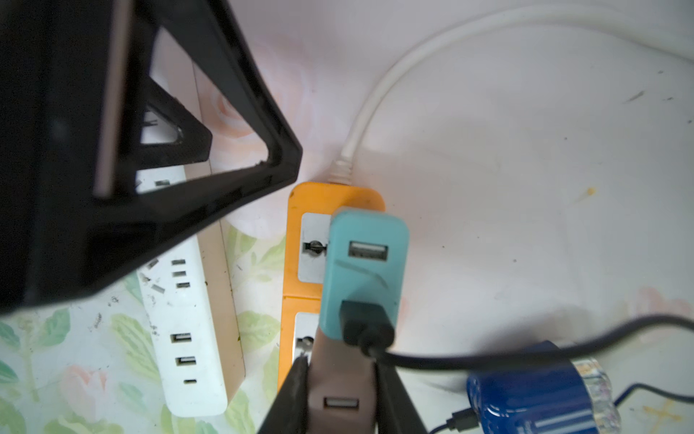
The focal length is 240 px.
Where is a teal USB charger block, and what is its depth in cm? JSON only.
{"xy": [369, 235], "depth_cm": 9.0}
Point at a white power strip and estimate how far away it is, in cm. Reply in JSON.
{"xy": [172, 277], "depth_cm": 13.8}
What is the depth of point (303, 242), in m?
0.130
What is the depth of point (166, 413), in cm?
18.7
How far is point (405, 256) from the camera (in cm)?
9.0
